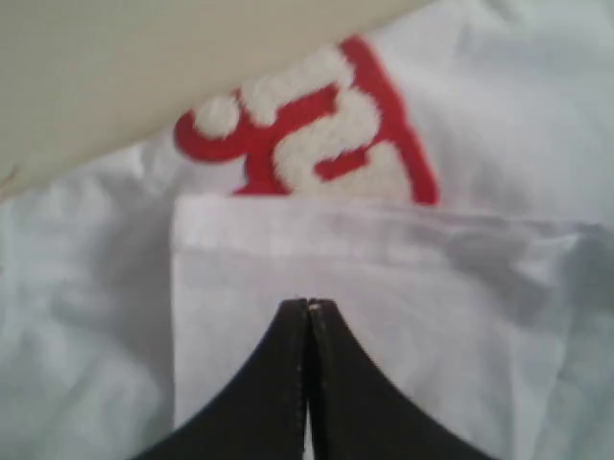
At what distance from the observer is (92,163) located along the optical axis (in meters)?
0.207

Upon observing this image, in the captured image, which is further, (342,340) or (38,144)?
(38,144)

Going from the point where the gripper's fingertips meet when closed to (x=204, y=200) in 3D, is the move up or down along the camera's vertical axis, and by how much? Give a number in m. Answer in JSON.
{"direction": "up", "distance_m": 0.035}

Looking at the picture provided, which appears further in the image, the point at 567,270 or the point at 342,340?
the point at 567,270

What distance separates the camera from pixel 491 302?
8.04 inches

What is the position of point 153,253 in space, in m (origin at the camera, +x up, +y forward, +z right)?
(-0.019, 0.202, -0.065)

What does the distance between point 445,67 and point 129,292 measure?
0.173m

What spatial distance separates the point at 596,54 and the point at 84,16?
0.238 metres

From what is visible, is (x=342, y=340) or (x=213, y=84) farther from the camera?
(x=213, y=84)

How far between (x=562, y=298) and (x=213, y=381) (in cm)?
15.2

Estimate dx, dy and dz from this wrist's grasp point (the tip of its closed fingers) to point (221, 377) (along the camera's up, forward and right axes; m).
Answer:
(-0.037, 0.076, -0.036)

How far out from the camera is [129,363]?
0.194 meters

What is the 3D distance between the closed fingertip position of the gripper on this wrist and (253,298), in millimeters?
84

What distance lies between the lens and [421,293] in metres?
0.204

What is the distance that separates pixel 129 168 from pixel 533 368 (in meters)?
0.192

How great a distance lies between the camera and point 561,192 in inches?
8.39

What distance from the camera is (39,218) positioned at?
0.202 meters

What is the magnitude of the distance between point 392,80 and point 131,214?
13.2 cm

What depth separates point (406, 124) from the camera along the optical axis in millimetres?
216

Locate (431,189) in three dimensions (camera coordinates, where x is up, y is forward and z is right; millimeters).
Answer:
(9, 211, 56)

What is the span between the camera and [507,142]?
0.708 feet

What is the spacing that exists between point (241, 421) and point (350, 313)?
13.8 centimetres

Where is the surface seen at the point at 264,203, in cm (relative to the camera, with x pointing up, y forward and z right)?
(0.2, 20.7, -1.8)

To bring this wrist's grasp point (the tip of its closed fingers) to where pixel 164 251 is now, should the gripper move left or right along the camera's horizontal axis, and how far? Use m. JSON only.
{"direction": "left", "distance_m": 0.062}

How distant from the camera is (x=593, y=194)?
0.214 meters
